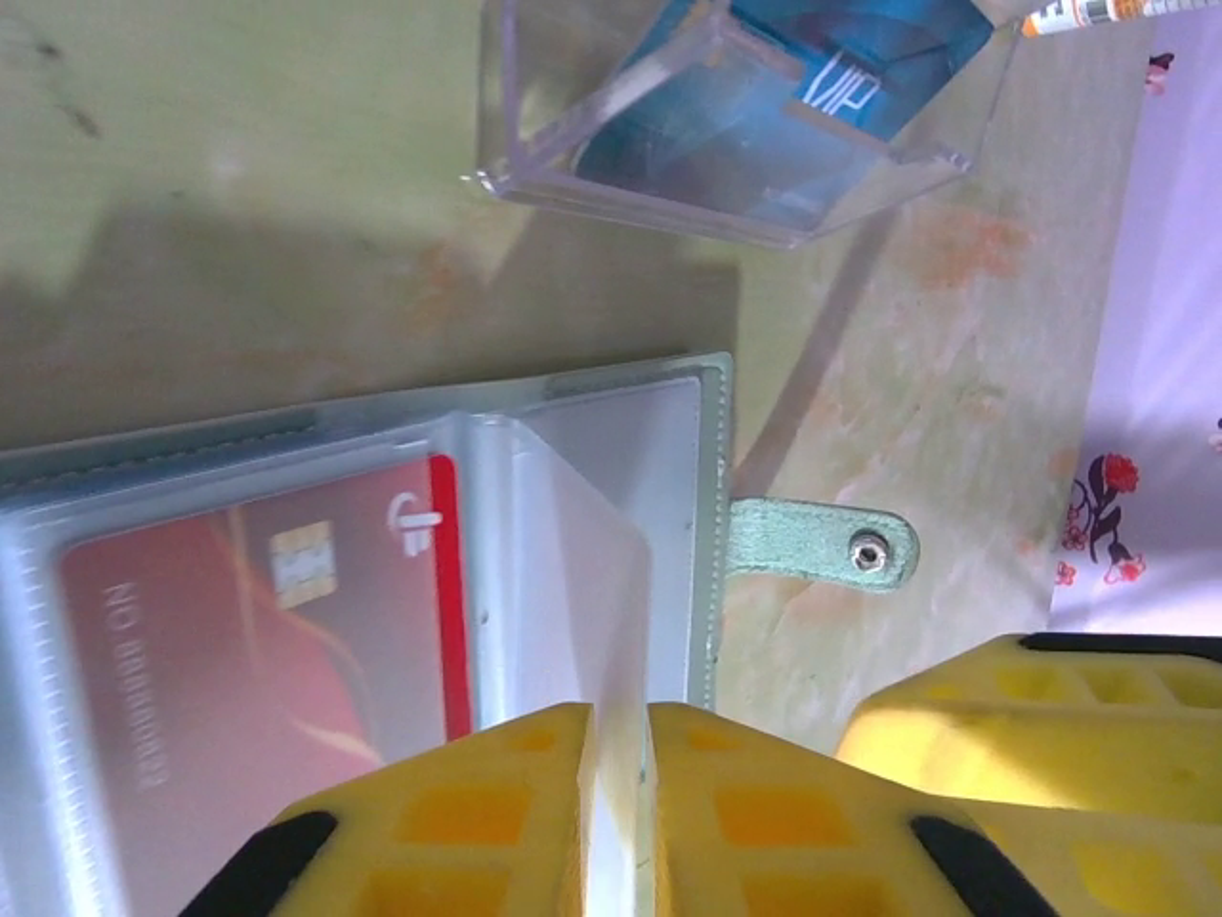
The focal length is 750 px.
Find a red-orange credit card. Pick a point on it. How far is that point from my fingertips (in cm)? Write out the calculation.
Where the fingertips would meet: pixel (619, 692), depth ≈ 9.5 cm
Red-orange credit card: pixel (273, 640), depth ≈ 10.1 cm
Ahead = object depth - fingertip depth = 10.1 - 9.5 = 0.6 cm
Right of the fingertips ≈ -4.7 cm
Down from the fingertips ≈ -0.5 cm
Distance = sqrt(ahead^2 + right^2 + down^2) = sqrt(0.6^2 + (-4.7)^2 + (-0.5)^2) = 4.8 cm
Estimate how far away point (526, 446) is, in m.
0.13
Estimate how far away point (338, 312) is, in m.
0.11
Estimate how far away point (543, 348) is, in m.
0.14
